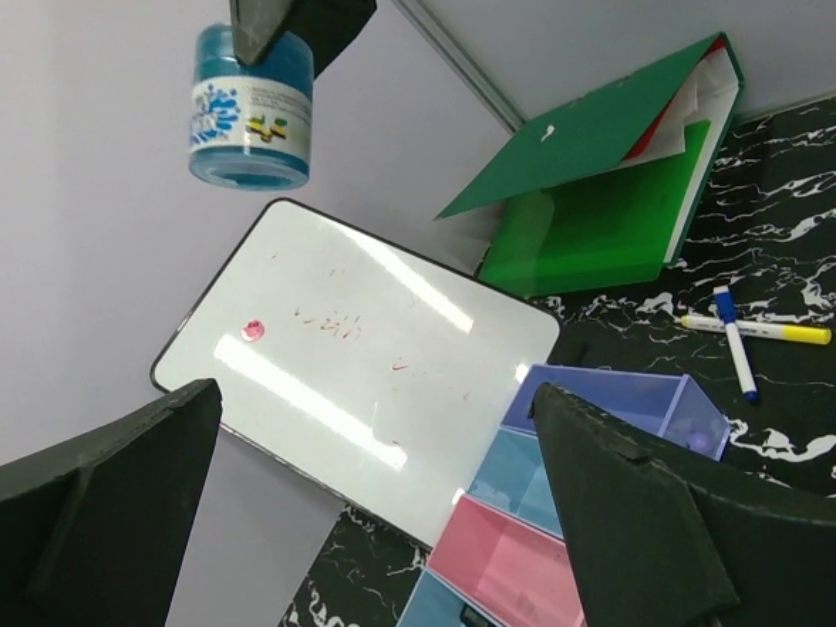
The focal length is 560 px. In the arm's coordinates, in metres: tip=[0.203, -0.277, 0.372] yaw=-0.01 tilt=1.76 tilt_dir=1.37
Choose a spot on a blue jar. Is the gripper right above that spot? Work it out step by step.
Blue jar: pixel (249, 144)
Going straight down, the gripper lands: below the image
Error right in the image ≈ -0.033 m
Error up in the image ≈ 0.161 m
Image right, in the arm's axes = (cos(yaw), sin(yaw)) = (cos(-0.01), sin(-0.01)) = (1.000, -0.010)
Image up, in the arm's axes = (-sin(yaw), cos(yaw)) = (0.010, 1.000)
Move = error right × image right + error up × image up = -0.033 × (1.000, -0.010) + 0.161 × (0.010, 1.000) = (-0.031, 0.161) m
Goal = tip + move = (0.203, -0.277) + (-0.031, 0.161) = (0.172, -0.116) m
Distance to move = √((-0.031)² + 0.161²) = 0.164 m
Lined up (within 0.02 m)? 0.164 ≥ 0.02, so no
